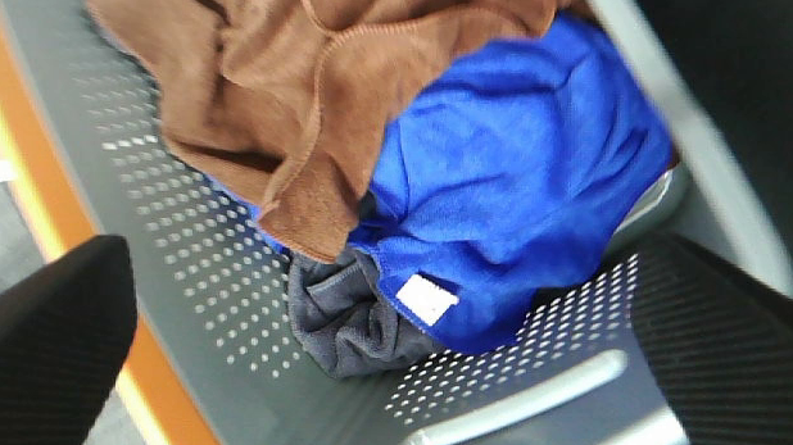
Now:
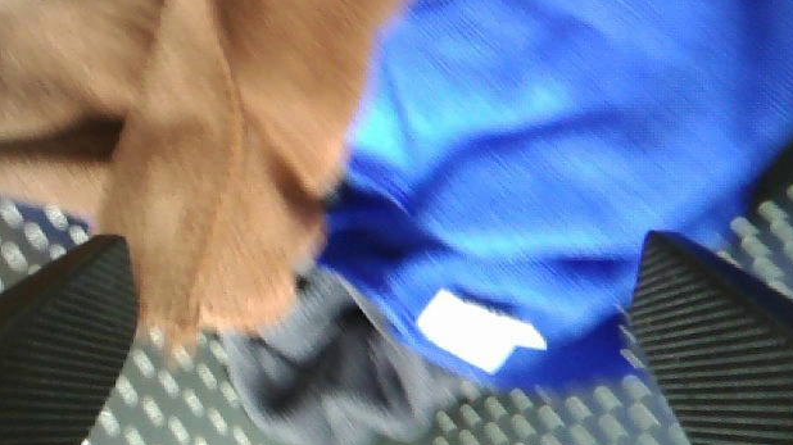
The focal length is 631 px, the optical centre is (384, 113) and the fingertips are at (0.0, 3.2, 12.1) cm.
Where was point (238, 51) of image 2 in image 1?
[329, 111]
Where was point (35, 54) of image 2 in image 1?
[241, 113]
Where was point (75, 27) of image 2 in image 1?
[262, 104]
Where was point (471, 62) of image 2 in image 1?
[439, 144]
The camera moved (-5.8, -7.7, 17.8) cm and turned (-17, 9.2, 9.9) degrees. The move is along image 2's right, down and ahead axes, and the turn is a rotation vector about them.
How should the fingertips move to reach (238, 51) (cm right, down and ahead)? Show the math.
In image 1: (329, 111)
Lens distortion: small
With the camera's turn undone = (329, 111) rotated by (17, -9.2, -9.9) degrees = (203, -65)
Parallax in y = -65 − 51 = -116 px
Pixels from centre = -65 − 113 = -178 px
Depth = (focal length × move down − pixels from centre × move ahead) / parallax = (631 × (-7.7) − (-178) × 17.8) / (-116) = (-4858.7 − (-3168.4)) / (-116) = -1690.3 / (-116) = 14.6 cm
Right of the camera = (x − centre x) × depth / focal length = (238 − 384) × 14.6 / 631 = -3.4 cm
Down from the camera = (y − centre y) × depth / focal length = (51 − 113) × 14.6 / 631 = -1.4 cm
From the fingertips = (right, down, depth) − fingertips = (-3.4, -1.4, 14.6) − (0.0, 3.2, 12.1) = (-3.4, -4.6, 2.5) cm
Would closing now pinch that exact spot? no
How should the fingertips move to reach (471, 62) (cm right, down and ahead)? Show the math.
In image 1: (439, 144)
Lens distortion: small
With the camera's turn undone = (439, 144) rotated by (17, -9.2, -9.9) degrees = (325, -47)
Parallax in x = 325 − 471 = -146 px
Pixels from centre = 325 − 384 = -59 px
Depth = (focal length × move right − pixels from centre × move ahead) / parallax = (631 × (-5.8) − (-59) × 17.8) / (-146) = (-3659.8 − (-1050.2)) / (-146) = -2609.6 / (-146) = 17.9 cm
Right of the camera = (x − centre x) × depth / focal length = (471 − 384) × 17.9 / 631 = 2.5 cm
Down from the camera = (y − centre y) × depth / focal length = (62 − 113) × 17.9 / 631 = -1.4 cm
From the fingertips = (right, down, depth) − fingertips = (2.5, -1.4, 17.9) − (0.0, 3.2, 12.1) = (2.5, -4.6, 5.8) cm
Would closing now pinch that exact spot? no
